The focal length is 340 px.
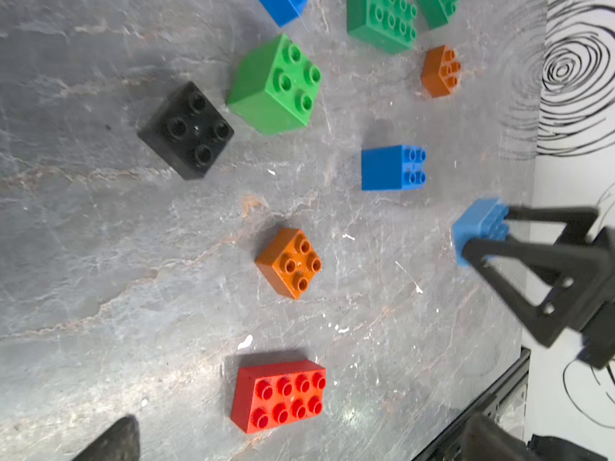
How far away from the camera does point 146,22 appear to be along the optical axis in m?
0.163

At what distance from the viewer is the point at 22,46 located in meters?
0.132

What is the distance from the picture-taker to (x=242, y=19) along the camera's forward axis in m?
0.199

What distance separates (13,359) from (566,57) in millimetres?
870

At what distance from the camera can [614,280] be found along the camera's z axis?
196mm

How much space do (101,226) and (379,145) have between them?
0.743 ft

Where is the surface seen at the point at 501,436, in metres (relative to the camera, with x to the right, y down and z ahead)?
(0.047, 0.047, 0.081)

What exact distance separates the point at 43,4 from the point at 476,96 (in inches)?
17.42

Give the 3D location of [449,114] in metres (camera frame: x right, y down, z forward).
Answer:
(0.161, -0.122, 0.389)

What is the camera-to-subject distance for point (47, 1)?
0.449 ft

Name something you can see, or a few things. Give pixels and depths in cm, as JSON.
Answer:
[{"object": "black square brick", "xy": [186, 132], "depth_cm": 15.5}, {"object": "small orange brick", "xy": [441, 69], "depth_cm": 33.3}]

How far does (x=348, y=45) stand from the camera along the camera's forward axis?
0.264 meters

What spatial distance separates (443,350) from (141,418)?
1.185 ft

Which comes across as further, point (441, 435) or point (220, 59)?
point (441, 435)

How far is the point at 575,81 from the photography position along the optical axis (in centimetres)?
64.2

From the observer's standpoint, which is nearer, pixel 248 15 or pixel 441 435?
pixel 248 15

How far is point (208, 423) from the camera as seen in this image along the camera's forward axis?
19.8cm

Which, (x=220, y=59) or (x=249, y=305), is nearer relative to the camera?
(x=220, y=59)
